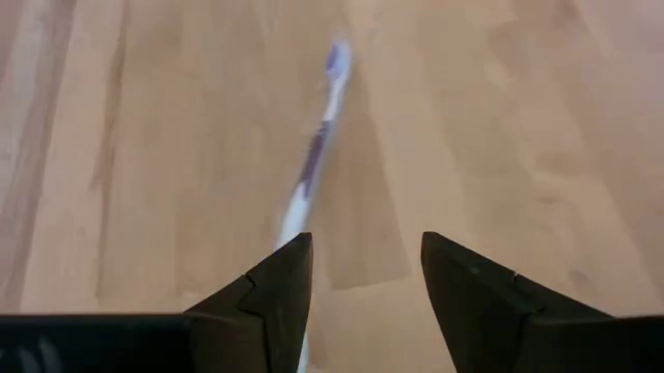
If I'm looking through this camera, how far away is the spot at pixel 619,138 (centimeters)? Estimated at 22.8 centimeters.
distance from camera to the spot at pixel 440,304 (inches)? Estimated at 3.6 inches.
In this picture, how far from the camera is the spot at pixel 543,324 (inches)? About 2.1 inches from the camera.
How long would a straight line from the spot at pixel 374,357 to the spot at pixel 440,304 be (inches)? Approximately 4.3 inches.
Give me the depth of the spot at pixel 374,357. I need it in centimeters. Maybe 18.1 centimeters.
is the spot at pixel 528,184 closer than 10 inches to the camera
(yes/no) Yes.
